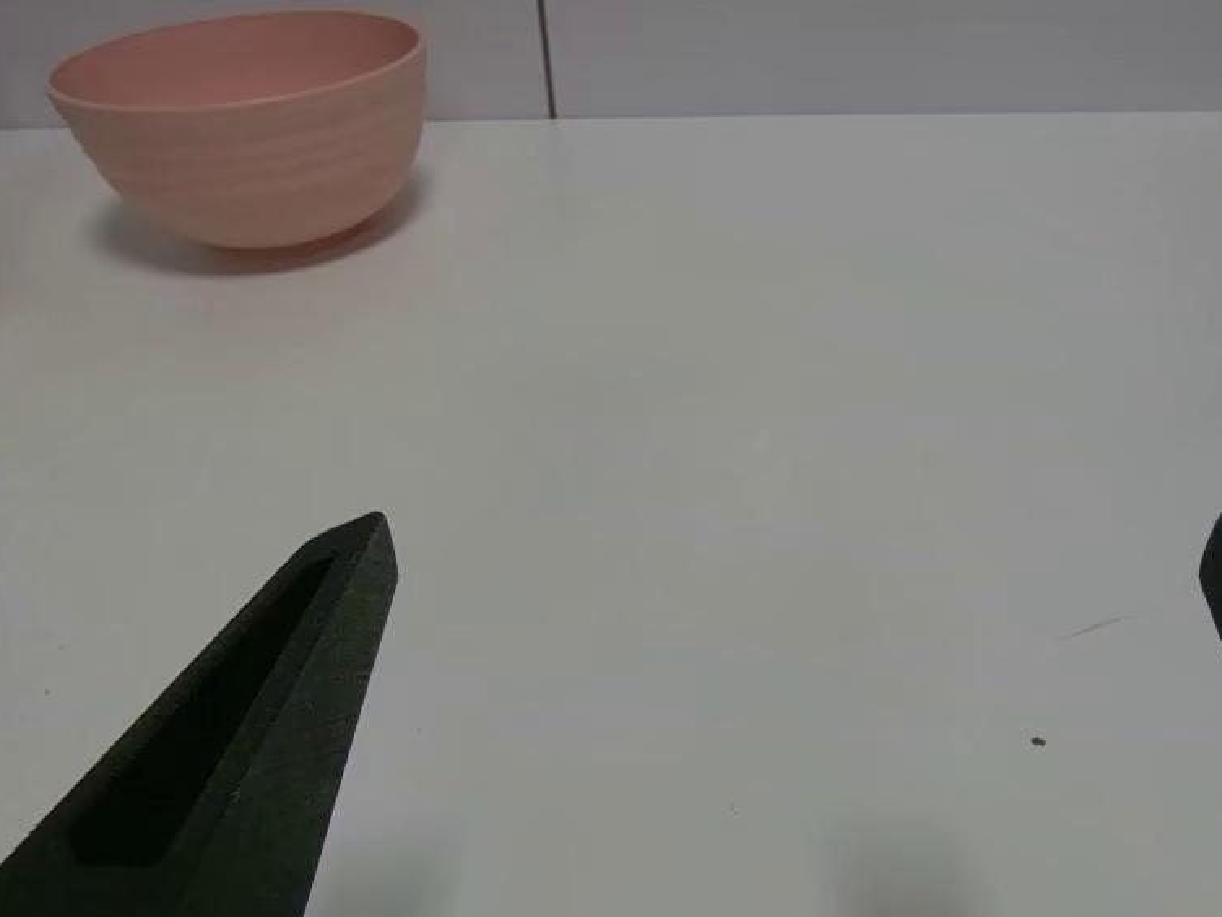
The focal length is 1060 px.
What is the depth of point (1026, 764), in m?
0.238
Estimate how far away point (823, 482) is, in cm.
32.1
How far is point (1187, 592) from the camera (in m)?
0.279
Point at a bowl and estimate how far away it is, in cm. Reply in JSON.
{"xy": [244, 116], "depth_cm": 38.3}
